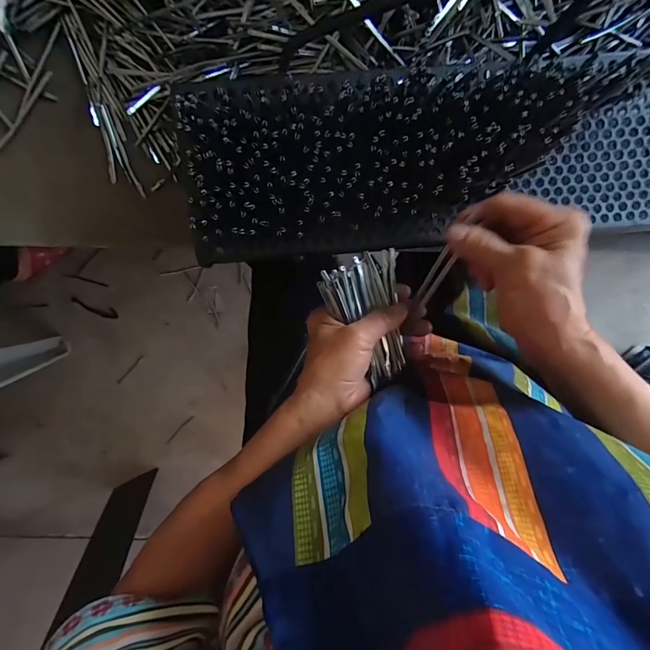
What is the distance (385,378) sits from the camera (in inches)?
12.79

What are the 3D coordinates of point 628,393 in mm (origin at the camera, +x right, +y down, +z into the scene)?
(198, 45, 240)

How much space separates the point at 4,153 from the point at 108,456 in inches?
36.81

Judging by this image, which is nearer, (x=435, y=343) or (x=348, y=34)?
(x=348, y=34)

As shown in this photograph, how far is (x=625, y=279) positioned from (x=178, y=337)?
1201mm

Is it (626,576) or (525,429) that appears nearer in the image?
(626,576)

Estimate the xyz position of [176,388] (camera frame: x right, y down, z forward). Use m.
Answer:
(-0.410, 0.174, 1.014)

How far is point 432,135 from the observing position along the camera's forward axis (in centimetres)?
27.7

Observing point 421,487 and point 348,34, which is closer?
point 421,487

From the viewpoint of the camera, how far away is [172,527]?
0.283 metres

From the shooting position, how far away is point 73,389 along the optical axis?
3.196 feet

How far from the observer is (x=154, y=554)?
0.907 ft

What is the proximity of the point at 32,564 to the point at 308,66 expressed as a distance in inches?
57.68

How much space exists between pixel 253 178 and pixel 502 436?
253mm

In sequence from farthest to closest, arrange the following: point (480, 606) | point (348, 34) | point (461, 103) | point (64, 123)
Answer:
1. point (64, 123)
2. point (348, 34)
3. point (461, 103)
4. point (480, 606)

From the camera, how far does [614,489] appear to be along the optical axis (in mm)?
189

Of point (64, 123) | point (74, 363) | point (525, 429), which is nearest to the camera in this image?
point (525, 429)

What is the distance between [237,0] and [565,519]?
47.8cm

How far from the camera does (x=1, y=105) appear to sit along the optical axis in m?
0.376

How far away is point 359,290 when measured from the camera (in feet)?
1.002

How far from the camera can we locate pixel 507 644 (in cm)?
11.1

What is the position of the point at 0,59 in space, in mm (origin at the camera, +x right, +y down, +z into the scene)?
(-323, -264, 365)
